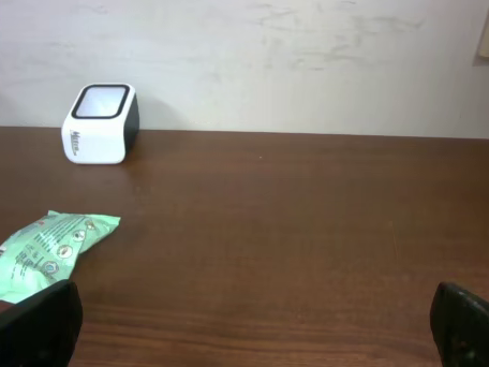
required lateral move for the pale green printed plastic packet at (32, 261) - left
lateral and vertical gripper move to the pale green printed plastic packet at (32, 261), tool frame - left by 7in, down by 4in
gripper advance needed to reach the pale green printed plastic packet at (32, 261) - 6in
